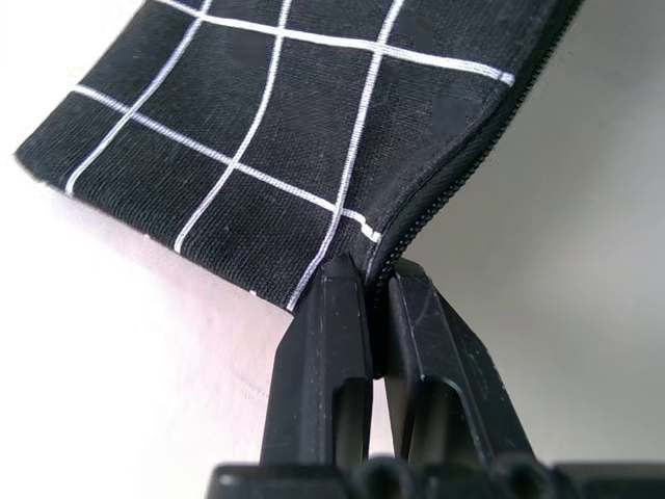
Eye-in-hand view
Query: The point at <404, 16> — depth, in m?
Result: About 0.099 metres
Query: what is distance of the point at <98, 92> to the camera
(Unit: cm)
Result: About 12.9 centimetres
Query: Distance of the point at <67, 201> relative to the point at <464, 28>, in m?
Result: About 0.138 metres
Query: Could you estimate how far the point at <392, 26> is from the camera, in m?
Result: About 0.100 metres
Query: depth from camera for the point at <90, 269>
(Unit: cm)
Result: About 14.0 centimetres
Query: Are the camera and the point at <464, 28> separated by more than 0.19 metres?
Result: Nope
